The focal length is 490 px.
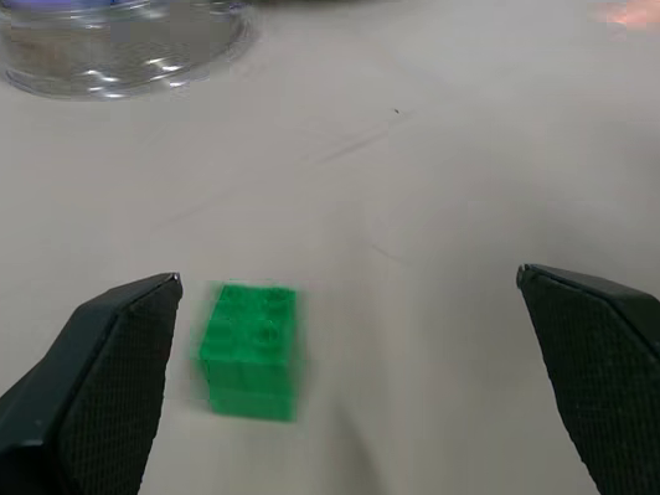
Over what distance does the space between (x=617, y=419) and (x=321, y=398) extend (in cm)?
12.9

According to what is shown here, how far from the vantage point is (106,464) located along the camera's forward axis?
0.206 feet

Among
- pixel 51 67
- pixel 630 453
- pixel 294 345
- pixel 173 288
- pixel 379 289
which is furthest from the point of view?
pixel 51 67

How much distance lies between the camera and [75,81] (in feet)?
1.24

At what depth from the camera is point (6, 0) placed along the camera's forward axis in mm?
356

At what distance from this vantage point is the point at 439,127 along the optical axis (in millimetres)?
315

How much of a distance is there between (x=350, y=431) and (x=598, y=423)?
0.12 meters

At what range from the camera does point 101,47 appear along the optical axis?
372 mm

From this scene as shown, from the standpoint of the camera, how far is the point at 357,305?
218mm

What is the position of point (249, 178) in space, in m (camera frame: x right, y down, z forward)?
(-0.047, -0.041, 0.287)

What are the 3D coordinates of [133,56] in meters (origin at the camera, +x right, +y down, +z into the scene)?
(-0.157, -0.153, 0.386)

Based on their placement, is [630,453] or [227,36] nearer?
[630,453]

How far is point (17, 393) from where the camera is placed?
5.9cm

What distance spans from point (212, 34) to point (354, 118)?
183mm

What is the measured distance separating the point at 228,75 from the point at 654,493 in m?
0.37

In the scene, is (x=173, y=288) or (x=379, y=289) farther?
(x=379, y=289)

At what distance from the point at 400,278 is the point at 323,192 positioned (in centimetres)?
7.5

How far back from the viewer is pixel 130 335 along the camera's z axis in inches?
2.88

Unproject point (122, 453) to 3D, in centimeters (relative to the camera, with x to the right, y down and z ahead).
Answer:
(-3.0, 2.9, 6.7)

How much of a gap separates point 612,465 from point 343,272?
16.5 centimetres

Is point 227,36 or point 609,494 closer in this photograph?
point 609,494

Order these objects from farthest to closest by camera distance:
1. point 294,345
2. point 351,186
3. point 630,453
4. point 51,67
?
point 51,67 → point 351,186 → point 294,345 → point 630,453

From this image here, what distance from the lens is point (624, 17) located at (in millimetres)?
426
